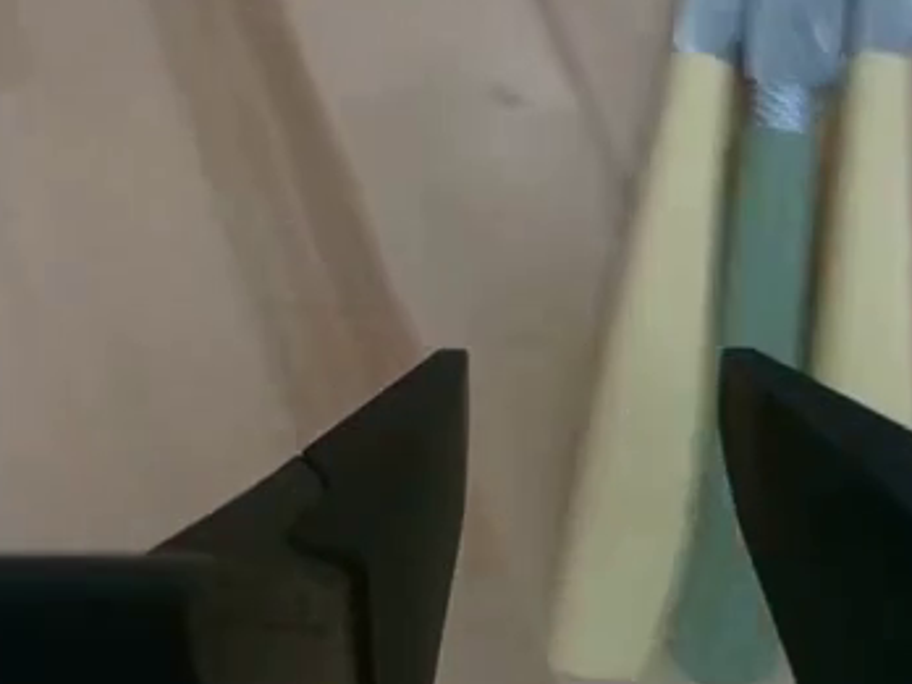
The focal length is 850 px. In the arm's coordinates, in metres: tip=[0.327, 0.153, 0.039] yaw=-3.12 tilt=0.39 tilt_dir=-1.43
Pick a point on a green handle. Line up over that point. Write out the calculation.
Green handle: pixel (724, 646)
Where the gripper would land: (579, 342)
Error right in the image ≈ 0.026 m
Error up in the image ≈ -0.054 m
Image right, in the arm's axes = (cos(yaw), sin(yaw)) = (cos(-3.12), sin(-3.12)) = (-1.000, -0.022)
Image up, in the arm's axes = (-sin(yaw), cos(yaw)) = (0.022, -1.000)
Move = error right × image right + error up × image up = 0.026 × (-1.000, -0.022) + (-0.054) × (0.022, -1.000) = (-0.027, 0.053) m
Goal = tip + move = (0.327, 0.153) + (-0.027, 0.053) = (0.300, 0.206) m
Length of the move = √((-0.027)² + 0.053²) = 0.059 m
Lined up to begin with (within 0.02 m)? 0.059 ≥ 0.02, so no
